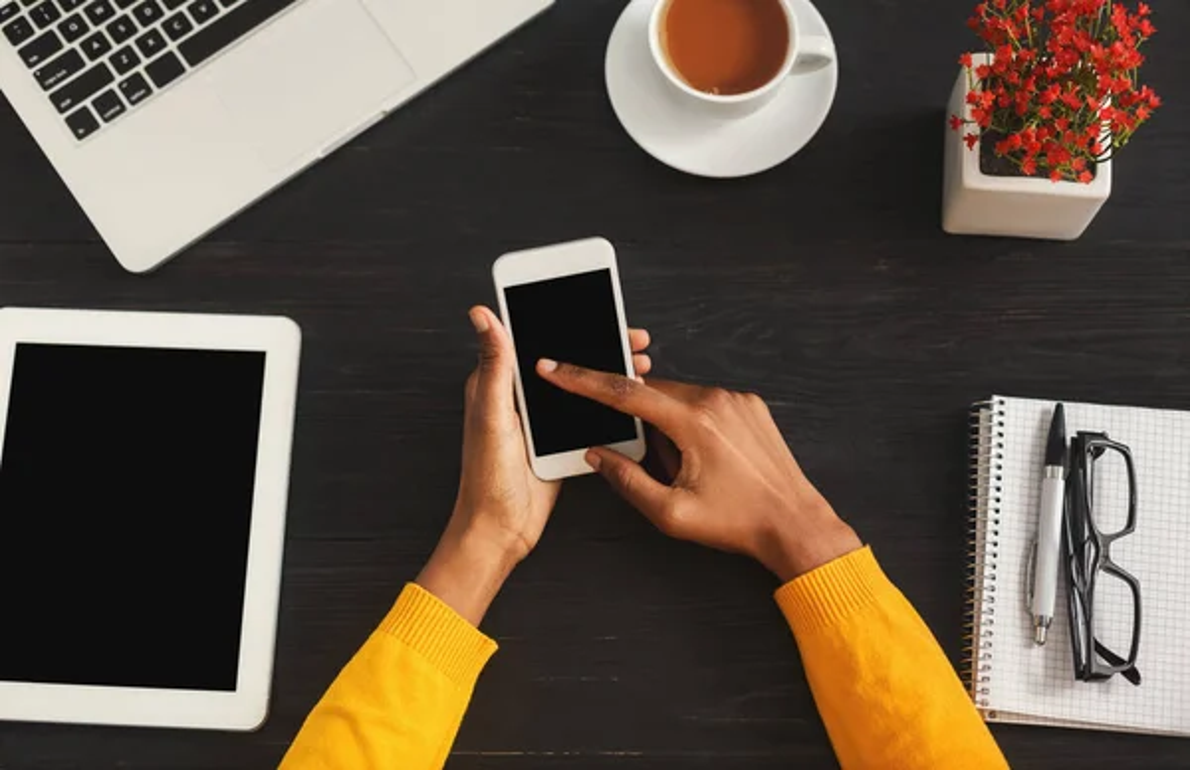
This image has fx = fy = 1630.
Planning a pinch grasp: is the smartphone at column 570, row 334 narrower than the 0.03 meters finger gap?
no
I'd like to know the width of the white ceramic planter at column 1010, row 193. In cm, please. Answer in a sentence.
The width across the white ceramic planter at column 1010, row 193 works out to 8.8 centimeters.
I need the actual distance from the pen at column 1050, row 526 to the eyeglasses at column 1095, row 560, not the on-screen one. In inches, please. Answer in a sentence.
The real-world distance between the pen at column 1050, row 526 and the eyeglasses at column 1095, row 560 is approximately 1.3 inches.
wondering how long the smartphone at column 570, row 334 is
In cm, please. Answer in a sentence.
The longest measurement of the smartphone at column 570, row 334 is around 12.9 centimeters.
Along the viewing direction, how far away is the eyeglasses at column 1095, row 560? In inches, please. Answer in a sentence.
The distance from the camera to the eyeglasses at column 1095, row 560 is 36.3 inches.
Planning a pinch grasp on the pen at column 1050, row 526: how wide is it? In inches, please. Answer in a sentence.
From the image, the width of the pen at column 1050, row 526 is estimated at 0.5 inches.
